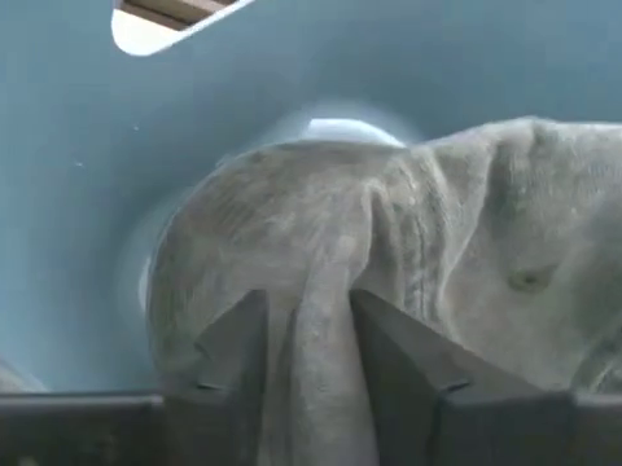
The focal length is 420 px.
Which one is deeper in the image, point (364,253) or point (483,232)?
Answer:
Point (483,232).
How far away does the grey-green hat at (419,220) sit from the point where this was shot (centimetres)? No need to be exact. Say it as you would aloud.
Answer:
Eleven centimetres.
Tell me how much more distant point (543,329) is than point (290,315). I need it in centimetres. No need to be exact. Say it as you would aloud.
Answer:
Four centimetres.
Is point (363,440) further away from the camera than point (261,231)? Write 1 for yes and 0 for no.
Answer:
0
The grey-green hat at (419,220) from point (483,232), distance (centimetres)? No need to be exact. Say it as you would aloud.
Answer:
Three centimetres.
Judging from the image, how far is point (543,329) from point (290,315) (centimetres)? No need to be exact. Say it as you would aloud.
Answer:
Nine centimetres.
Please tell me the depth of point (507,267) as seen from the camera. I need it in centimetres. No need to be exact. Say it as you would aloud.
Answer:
Thirteen centimetres.
